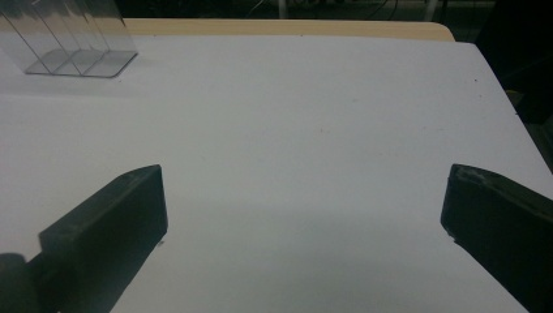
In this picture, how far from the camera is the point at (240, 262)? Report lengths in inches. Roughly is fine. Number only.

7

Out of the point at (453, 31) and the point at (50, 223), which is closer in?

point at (50, 223)

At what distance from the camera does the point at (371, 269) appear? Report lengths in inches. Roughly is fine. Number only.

7

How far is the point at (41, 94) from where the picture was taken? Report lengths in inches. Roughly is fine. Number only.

12

